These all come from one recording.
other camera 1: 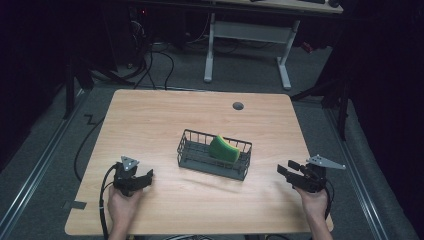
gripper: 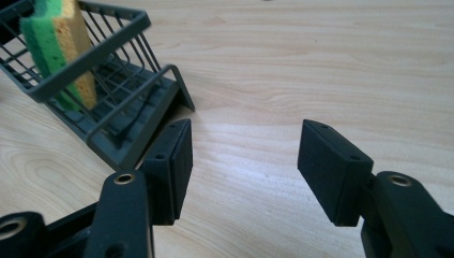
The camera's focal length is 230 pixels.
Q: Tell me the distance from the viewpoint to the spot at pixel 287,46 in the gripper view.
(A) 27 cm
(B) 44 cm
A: A
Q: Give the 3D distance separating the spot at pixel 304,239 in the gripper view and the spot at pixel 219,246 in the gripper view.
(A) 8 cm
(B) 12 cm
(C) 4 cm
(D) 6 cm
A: D
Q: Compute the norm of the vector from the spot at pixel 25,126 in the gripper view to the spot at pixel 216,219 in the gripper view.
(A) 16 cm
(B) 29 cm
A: B
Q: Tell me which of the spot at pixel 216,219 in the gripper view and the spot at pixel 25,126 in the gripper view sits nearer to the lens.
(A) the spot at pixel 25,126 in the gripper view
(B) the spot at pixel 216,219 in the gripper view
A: B
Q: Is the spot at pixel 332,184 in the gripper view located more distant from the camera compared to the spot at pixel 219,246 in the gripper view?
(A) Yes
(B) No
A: B
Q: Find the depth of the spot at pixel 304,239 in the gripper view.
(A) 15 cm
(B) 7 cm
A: A
